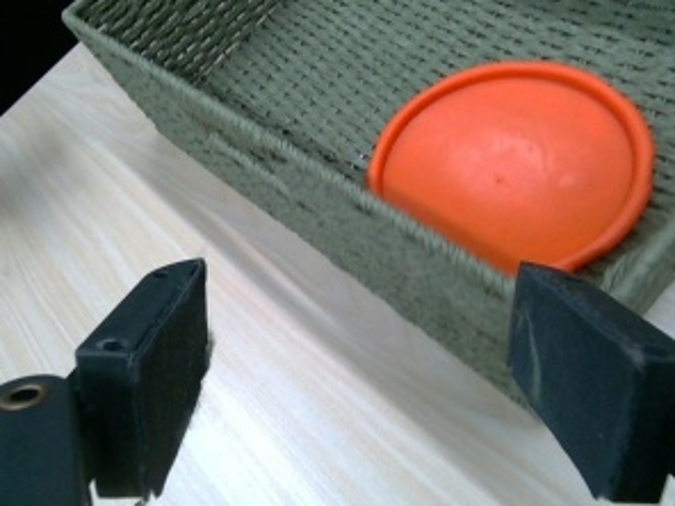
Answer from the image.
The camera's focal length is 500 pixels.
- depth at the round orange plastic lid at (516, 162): 29 centimetres
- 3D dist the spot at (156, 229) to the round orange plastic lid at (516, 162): 26 centimetres
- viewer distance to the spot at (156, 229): 38 centimetres
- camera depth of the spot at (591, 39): 33 centimetres
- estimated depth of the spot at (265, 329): 31 centimetres
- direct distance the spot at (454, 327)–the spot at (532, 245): 7 centimetres
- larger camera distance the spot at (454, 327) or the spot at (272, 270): the spot at (272, 270)
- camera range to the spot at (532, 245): 26 centimetres
